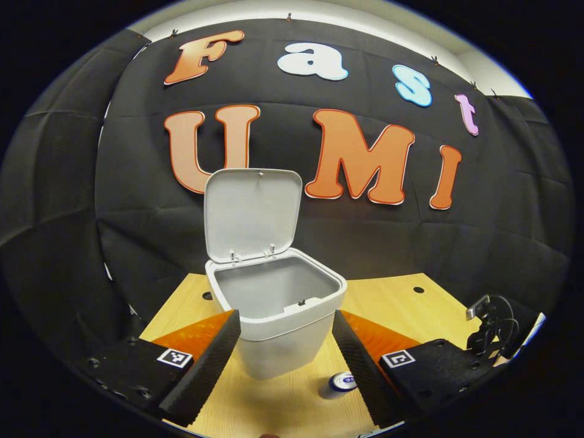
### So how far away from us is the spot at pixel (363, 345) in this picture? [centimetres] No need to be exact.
~8 centimetres

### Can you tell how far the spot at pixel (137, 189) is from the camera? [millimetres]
~510 millimetres

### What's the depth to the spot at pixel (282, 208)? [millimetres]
~418 millimetres

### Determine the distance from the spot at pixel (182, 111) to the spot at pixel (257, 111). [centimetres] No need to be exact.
~25 centimetres

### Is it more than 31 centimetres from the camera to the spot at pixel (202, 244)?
yes

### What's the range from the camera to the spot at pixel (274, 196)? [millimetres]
~394 millimetres

